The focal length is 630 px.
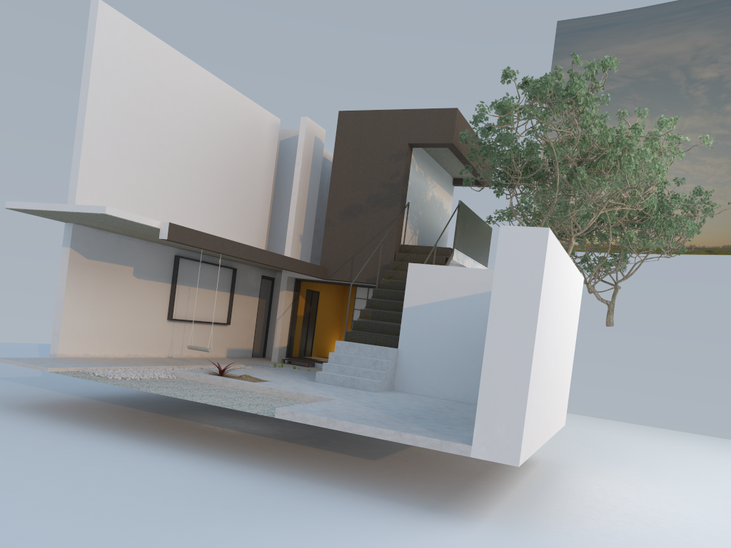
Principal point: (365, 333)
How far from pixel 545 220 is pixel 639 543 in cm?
668

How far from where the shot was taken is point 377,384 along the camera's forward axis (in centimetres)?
1033

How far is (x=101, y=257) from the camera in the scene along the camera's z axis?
10.8 meters

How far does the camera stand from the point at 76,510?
17.3ft

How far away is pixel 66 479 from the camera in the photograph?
20.0 ft

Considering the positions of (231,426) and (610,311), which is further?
(610,311)

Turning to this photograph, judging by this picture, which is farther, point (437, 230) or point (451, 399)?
point (437, 230)

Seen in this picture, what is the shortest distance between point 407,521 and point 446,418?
2.32m

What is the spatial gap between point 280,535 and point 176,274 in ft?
26.9

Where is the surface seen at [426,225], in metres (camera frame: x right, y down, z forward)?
(1.46, -2.58, 15.07)

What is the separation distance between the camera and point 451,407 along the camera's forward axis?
958cm

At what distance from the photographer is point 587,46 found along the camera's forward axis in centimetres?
2369

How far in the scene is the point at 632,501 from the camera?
8138mm

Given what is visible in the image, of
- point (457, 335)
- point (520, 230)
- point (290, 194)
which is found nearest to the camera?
point (520, 230)

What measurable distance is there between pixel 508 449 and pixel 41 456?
4948 mm

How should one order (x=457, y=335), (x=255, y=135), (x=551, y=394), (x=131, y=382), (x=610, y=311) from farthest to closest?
(x=610, y=311)
(x=255, y=135)
(x=457, y=335)
(x=131, y=382)
(x=551, y=394)

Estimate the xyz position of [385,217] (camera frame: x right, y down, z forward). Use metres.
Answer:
(0.44, -2.48, 13.51)

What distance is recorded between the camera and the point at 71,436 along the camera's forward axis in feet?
25.9

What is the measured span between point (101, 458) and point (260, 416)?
4.28m

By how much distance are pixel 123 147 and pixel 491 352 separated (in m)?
7.90

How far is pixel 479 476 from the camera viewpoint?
8487 millimetres

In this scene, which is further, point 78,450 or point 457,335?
point 457,335

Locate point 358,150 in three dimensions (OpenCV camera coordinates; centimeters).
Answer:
(-16, -403, 1383)
